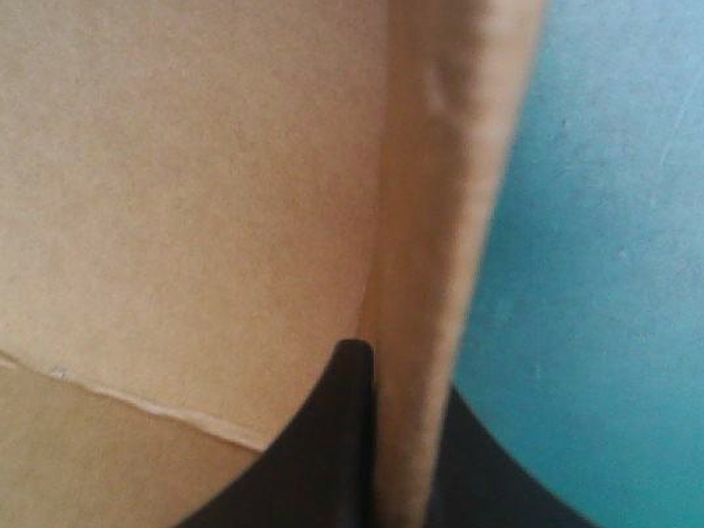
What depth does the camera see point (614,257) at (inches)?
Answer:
7.3 in.
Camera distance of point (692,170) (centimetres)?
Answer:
17.6 cm.
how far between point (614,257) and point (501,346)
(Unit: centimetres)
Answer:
4.3 cm.
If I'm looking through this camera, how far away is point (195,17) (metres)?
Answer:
0.173 m.
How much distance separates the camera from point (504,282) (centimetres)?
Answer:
19.5 cm.
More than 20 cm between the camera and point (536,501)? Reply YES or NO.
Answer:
NO.
